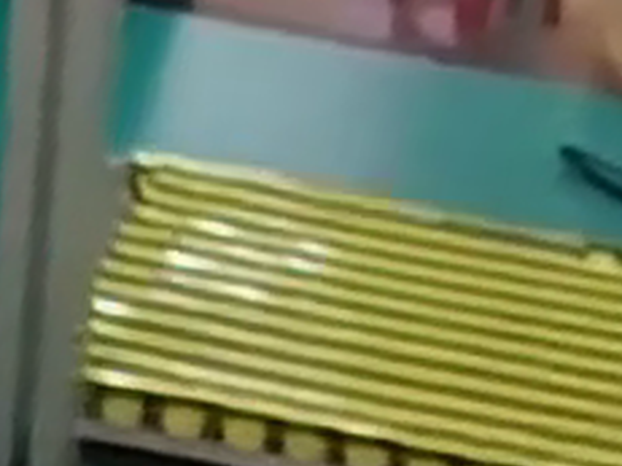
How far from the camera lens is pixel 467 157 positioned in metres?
1.262

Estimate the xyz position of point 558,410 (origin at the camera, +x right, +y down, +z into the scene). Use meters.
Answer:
(0.106, 0.076, 0.850)

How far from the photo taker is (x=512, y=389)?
0.867 meters

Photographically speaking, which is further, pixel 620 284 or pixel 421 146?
pixel 421 146

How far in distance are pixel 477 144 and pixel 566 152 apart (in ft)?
0.240

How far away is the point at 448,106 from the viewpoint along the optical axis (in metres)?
1.289

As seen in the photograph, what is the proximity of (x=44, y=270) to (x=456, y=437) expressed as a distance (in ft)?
0.738

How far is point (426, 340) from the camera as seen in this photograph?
2.943ft

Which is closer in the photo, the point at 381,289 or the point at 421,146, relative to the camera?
the point at 381,289

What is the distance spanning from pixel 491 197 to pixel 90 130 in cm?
61.0

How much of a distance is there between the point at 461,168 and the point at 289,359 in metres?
0.429

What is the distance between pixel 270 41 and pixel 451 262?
18.92 inches

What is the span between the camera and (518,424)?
0.839 m

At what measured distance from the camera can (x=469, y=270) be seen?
977 millimetres

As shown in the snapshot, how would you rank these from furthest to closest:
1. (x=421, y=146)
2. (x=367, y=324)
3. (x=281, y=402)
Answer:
(x=421, y=146)
(x=367, y=324)
(x=281, y=402)

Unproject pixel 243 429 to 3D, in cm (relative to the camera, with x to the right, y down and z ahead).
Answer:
(-2.7, 7.9, 79.7)

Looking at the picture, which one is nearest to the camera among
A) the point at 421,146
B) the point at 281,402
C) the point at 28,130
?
the point at 28,130

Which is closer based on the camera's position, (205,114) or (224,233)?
(224,233)

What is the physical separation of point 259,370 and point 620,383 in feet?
0.537

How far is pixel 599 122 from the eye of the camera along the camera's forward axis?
4.055ft

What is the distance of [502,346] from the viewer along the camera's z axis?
90.6 cm

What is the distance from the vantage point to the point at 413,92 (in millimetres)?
1332

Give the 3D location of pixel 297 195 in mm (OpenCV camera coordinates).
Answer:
(-7, -19, 1014)
